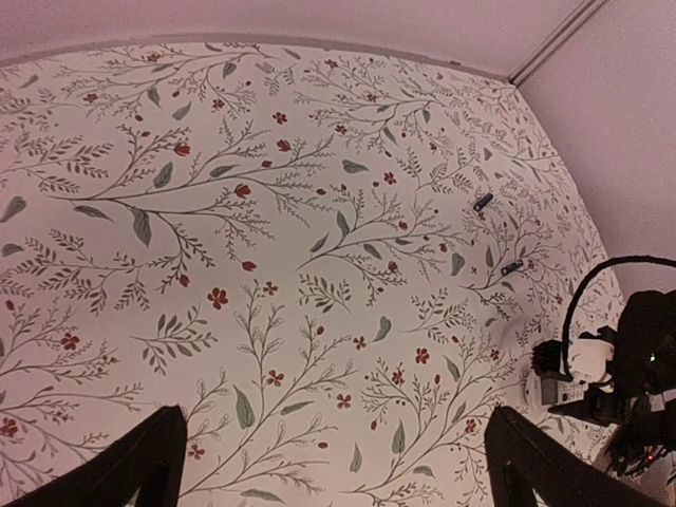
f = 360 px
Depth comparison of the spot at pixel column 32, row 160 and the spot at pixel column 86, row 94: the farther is the spot at pixel column 86, row 94.
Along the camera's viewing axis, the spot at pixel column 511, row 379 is 0.367 meters out.
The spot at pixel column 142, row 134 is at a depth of 0.307 meters.
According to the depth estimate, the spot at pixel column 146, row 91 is 0.327 meters from the camera.
